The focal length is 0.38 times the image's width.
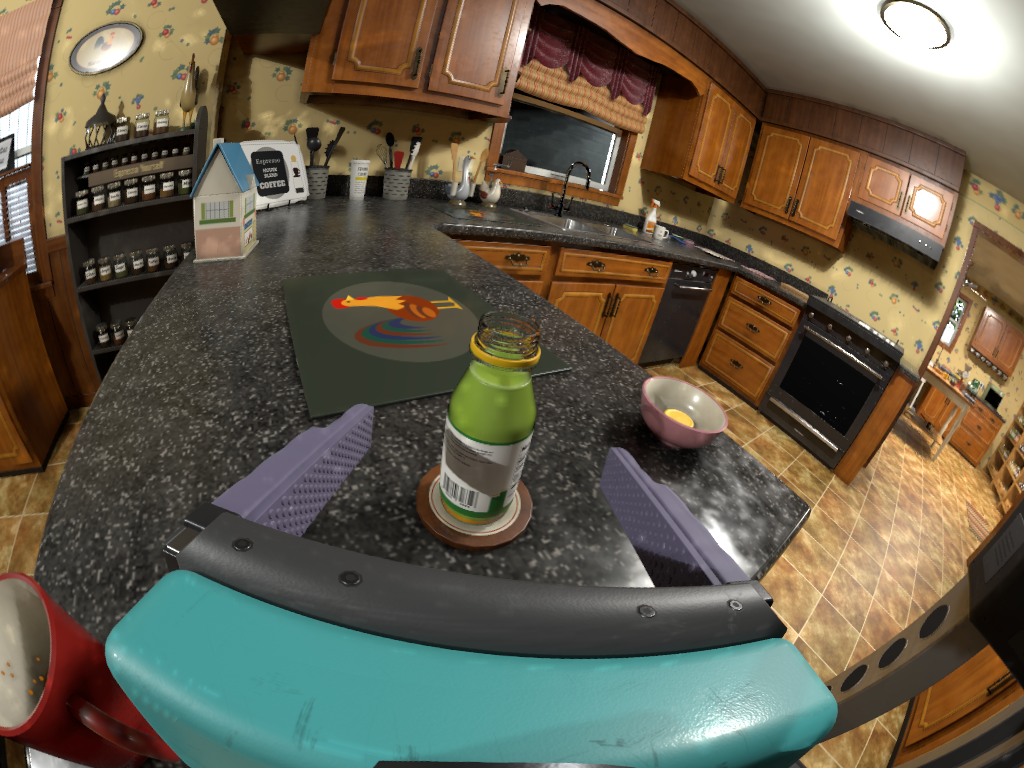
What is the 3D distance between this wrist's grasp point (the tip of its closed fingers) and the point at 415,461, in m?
0.140

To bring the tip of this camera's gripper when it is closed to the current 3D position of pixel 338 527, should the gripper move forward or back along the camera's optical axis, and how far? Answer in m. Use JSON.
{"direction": "forward", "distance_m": 0.043}

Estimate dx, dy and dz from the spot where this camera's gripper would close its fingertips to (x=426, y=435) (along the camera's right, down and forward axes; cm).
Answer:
(-6.8, 1.3, 14.8)

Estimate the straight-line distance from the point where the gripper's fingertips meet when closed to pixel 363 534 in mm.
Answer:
126

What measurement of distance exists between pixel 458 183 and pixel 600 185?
1119 millimetres

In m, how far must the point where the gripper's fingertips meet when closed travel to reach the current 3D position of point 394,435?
0.169

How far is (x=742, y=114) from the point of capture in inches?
81.46

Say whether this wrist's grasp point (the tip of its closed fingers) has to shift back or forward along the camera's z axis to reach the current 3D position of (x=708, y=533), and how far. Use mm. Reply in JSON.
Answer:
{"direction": "back", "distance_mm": 82}

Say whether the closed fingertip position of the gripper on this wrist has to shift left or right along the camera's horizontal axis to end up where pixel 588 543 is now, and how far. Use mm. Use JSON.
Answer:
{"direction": "right", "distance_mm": 71}

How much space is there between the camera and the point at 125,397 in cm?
27.8

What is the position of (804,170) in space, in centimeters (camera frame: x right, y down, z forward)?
(219.4, -160.1, 202.2)

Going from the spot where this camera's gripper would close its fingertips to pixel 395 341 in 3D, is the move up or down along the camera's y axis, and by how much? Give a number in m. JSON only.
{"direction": "up", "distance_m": 0.089}

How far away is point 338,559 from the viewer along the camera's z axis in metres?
0.066

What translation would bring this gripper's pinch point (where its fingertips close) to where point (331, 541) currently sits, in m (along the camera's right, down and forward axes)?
(-0.114, 0.075, 0.031)

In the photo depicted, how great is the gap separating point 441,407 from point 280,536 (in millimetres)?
328

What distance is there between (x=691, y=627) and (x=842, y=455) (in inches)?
114.92

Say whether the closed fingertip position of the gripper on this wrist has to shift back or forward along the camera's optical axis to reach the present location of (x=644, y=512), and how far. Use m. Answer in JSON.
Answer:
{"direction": "back", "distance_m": 0.057}

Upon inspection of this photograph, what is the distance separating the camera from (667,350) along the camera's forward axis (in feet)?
8.745

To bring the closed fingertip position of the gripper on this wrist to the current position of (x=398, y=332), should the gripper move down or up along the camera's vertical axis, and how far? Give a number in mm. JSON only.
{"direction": "up", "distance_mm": 104}

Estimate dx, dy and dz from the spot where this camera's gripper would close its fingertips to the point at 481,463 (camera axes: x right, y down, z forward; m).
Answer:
(-0.007, 0.014, 0.028)
